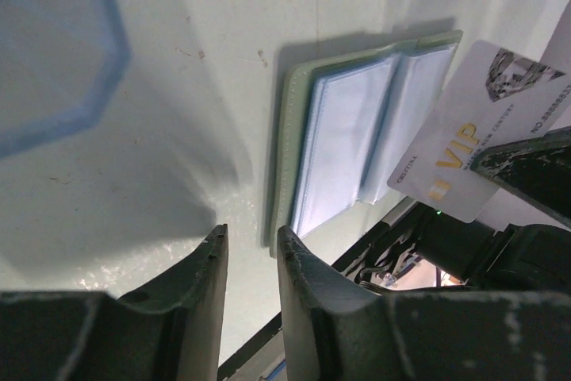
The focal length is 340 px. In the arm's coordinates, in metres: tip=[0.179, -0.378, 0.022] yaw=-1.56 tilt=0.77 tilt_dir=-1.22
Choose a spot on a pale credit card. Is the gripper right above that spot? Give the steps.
Pale credit card: pixel (507, 95)
Spot straight below the gripper: (234, 220)
Error right in the picture: about 0.130 m
Error up in the picture: about 0.043 m
Picture right, in the arm's axes = (cos(yaw), sin(yaw)) = (cos(-1.56), sin(-1.56)) = (0.011, -1.000)
Picture up, in the arm's axes = (-sin(yaw), cos(yaw)) = (1.000, 0.011)
Move = error right * picture right + error up * picture up = 0.130 * (0.011, -1.000) + 0.043 * (1.000, 0.011) = (0.044, -0.130) m
New position = tip + move = (0.179, -0.378) + (0.044, -0.130) = (0.223, -0.508) m
Length of the move = sqrt(0.044^2 + (-0.130)^2) = 0.137 m
Lined up (within 0.02 m)? 0.137 >= 0.02, so no
